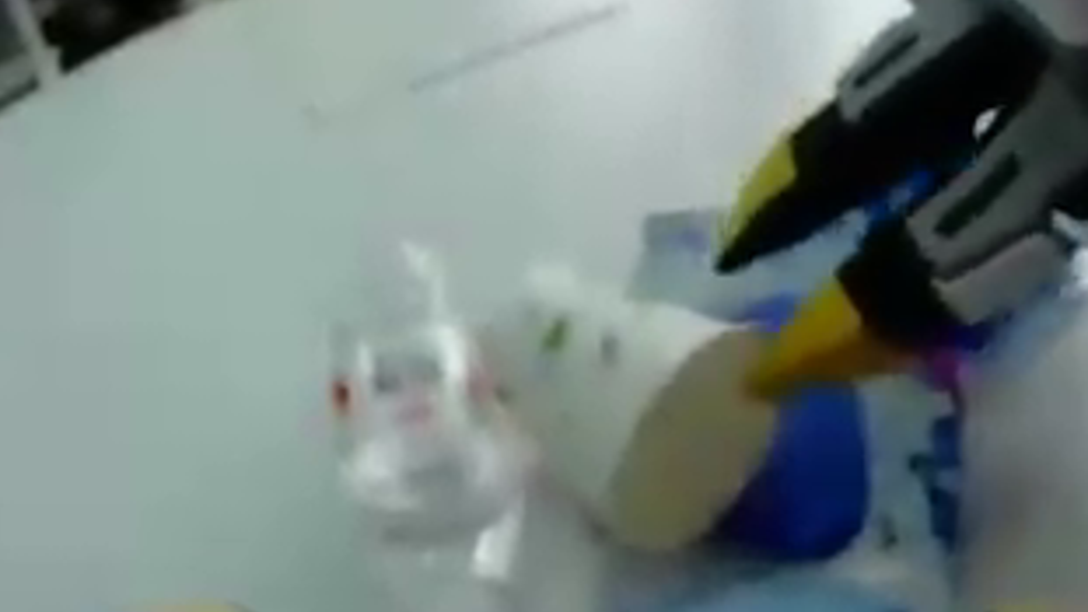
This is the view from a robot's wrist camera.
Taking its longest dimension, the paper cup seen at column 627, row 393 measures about 8.2 centimeters.
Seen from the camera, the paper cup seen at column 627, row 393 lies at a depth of 18.9 centimeters.
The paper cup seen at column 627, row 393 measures 5.8 centimeters across.
